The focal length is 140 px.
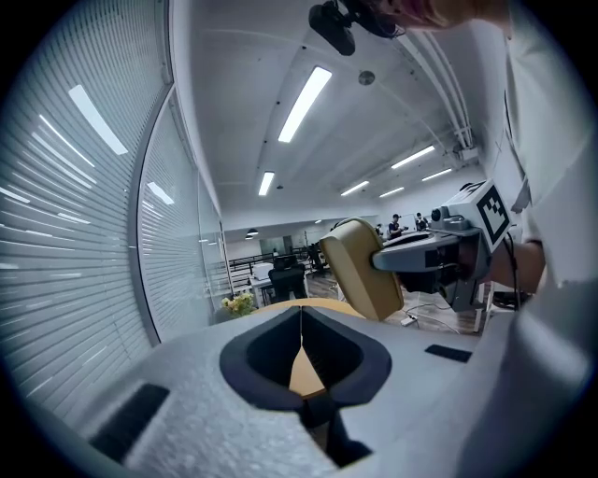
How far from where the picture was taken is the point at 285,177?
480.3 cm

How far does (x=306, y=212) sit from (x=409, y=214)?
190.02 inches

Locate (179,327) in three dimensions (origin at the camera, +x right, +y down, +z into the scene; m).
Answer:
(-0.674, 0.504, 0.575)

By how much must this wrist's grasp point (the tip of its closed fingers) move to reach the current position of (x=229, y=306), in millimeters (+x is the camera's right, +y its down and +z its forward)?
(-391, 323, 575)

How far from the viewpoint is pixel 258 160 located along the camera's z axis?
11.369ft

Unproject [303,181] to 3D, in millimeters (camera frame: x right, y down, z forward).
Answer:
(158, -2243, 5328)

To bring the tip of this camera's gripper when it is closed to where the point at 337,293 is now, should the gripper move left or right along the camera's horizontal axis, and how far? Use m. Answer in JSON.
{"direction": "right", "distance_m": 0.913}

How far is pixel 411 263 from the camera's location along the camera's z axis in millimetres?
132

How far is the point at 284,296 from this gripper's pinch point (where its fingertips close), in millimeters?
2048

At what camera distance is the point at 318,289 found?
12.124 feet

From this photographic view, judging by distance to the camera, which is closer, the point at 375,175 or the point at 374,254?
the point at 374,254

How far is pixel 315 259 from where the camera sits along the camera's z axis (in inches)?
196.64

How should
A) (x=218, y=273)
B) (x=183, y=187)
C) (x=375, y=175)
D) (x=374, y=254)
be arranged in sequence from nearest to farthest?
(x=374, y=254) → (x=183, y=187) → (x=218, y=273) → (x=375, y=175)

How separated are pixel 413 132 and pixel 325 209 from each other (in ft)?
13.78

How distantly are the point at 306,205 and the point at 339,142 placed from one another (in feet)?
9.29

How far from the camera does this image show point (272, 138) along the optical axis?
2854 millimetres

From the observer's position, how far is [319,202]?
19.244 feet

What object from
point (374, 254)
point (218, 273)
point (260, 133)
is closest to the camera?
point (374, 254)

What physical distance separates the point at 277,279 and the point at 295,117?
2.28 m

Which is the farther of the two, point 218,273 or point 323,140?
point 323,140

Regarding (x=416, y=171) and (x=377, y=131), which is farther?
(x=416, y=171)

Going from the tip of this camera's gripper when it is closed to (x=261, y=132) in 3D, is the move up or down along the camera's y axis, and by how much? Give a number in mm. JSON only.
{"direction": "up", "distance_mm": 2294}

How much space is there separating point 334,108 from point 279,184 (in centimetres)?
336.5

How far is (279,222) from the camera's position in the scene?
17.474 feet

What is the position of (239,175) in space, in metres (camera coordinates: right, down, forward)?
(-1.869, -1.965, 4.032)

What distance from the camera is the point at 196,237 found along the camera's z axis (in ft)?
4.20

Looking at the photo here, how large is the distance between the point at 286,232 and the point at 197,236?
4742 mm
